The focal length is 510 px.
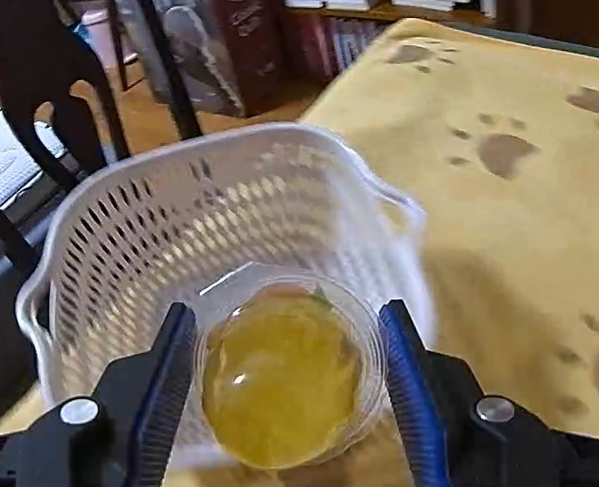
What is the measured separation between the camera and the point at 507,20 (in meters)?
1.354

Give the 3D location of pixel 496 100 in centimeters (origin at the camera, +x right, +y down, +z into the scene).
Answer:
(15.4, -10.8, 35.9)

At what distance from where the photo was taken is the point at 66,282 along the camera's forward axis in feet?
0.744

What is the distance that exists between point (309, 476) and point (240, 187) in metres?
0.158

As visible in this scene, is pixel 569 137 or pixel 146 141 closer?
pixel 569 137

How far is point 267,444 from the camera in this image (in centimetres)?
11.1

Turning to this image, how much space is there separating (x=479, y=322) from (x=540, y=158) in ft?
0.444

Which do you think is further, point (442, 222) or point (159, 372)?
point (442, 222)

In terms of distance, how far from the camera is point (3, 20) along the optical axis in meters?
0.489

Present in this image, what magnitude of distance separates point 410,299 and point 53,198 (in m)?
1.160

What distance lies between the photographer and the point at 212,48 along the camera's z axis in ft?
5.331

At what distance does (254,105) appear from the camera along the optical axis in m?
1.804

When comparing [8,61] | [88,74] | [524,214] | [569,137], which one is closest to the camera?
[524,214]

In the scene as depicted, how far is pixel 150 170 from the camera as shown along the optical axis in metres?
0.261

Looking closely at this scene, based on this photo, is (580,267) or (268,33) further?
(268,33)

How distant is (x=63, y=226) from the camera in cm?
23.7

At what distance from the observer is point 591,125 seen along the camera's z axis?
1.074ft

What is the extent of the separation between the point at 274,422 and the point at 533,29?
5.695 feet

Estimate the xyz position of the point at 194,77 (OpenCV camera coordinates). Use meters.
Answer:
(-0.393, -0.615, 1.780)

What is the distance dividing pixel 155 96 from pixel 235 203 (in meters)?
1.934

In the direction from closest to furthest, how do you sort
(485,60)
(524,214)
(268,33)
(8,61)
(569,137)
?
(524,214) < (569,137) < (485,60) < (8,61) < (268,33)

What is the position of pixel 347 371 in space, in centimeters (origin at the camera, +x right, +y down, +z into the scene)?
(1.1, 3.0, 11.6)

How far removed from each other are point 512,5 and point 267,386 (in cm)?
159.0
